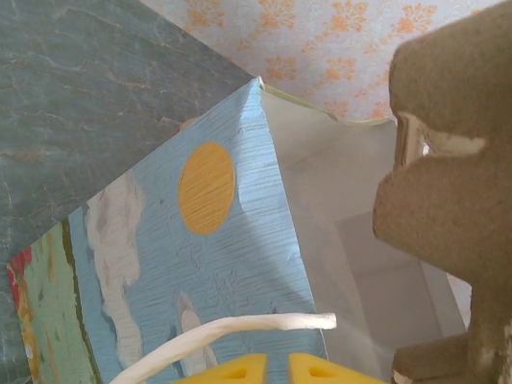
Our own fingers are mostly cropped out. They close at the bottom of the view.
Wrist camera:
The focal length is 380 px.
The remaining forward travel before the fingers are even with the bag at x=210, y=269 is 1.7 in.
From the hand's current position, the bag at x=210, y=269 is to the left.
